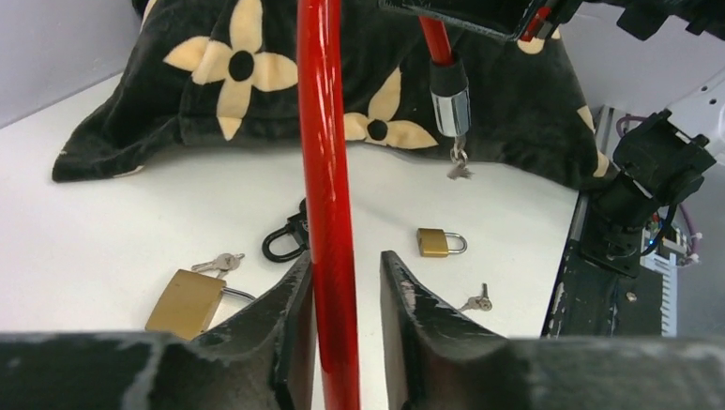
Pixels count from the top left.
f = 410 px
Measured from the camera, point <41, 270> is 0.40 metres away.
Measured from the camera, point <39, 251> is 0.41 metres away.
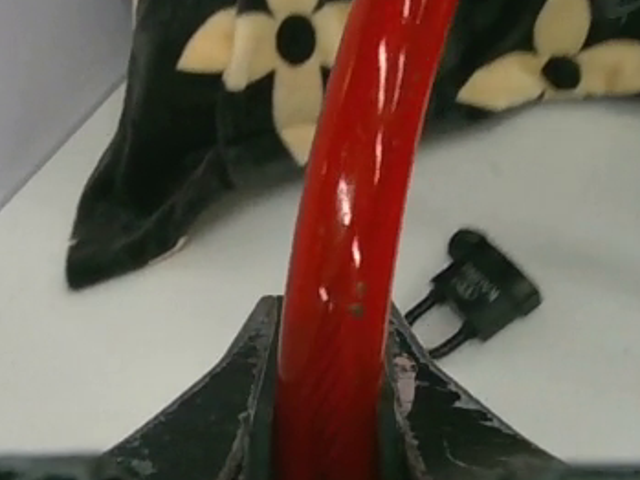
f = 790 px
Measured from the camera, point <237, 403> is 0.09 metres away.
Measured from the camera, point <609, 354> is 0.47 metres away.
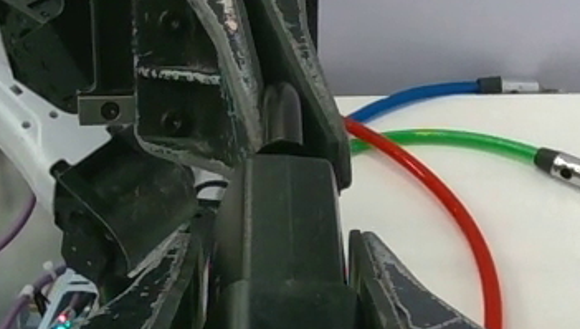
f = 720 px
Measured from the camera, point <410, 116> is 0.70 metres away.
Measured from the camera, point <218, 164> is 0.20 metres away.
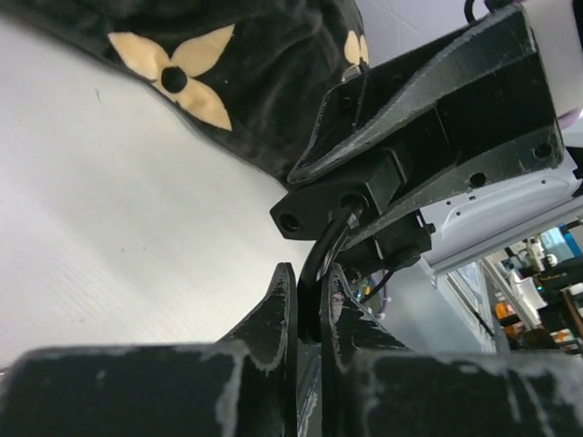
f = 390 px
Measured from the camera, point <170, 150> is 0.45 metres away.
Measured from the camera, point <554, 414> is 0.03 metres away.
